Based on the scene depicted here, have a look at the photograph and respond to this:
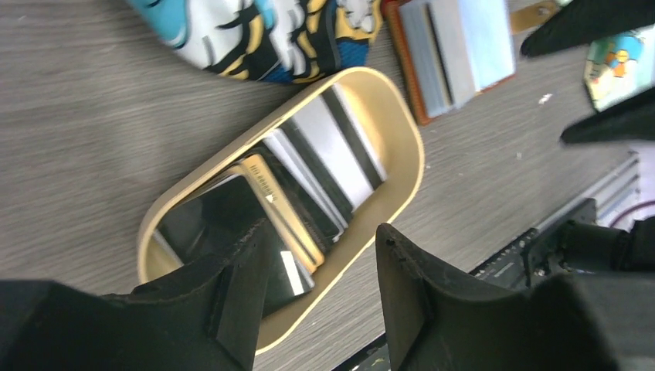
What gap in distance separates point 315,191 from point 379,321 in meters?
0.15

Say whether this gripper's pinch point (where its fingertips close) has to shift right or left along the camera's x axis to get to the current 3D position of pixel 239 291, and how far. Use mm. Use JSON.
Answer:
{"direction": "left", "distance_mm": 22}

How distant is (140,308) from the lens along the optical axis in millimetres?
46

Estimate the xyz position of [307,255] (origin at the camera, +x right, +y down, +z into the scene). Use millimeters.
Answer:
(-13, 43, 210)

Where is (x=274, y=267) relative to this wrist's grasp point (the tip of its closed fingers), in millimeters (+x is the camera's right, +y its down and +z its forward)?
(-28, 29, 45)

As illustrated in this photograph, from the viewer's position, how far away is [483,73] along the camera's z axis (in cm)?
32.2

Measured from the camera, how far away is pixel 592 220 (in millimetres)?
500

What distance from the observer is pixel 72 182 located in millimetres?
167

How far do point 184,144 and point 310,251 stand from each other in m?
0.10

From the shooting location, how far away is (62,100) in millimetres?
163

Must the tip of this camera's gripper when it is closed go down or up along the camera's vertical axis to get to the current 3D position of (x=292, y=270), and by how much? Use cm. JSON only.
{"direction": "down", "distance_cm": 3.2}

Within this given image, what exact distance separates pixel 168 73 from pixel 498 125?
0.33 m

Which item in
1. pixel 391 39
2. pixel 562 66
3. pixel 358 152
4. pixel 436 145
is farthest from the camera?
pixel 562 66

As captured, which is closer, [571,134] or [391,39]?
[571,134]

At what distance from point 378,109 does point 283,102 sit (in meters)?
0.07

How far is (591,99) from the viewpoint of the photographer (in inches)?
19.16

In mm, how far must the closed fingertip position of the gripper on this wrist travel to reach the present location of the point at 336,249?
81

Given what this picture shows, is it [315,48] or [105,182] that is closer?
[105,182]

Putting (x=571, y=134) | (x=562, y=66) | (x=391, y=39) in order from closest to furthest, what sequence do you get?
(x=571, y=134) → (x=391, y=39) → (x=562, y=66)

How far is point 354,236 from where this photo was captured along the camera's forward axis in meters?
0.23

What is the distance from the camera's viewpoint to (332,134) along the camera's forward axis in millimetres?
233

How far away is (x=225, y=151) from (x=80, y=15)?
0.10m

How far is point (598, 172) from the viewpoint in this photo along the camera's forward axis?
52.1 cm

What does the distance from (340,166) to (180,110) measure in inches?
4.28

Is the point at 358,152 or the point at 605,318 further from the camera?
the point at 358,152

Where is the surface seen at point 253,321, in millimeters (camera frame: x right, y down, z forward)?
(-25, 46, 113)

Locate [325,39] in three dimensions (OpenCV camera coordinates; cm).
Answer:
(-0.1, -9.8, 22.0)
